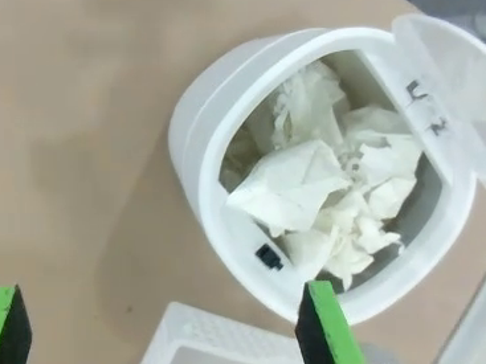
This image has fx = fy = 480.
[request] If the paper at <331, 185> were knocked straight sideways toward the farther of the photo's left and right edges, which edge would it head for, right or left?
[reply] left
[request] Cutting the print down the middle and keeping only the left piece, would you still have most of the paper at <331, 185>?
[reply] no
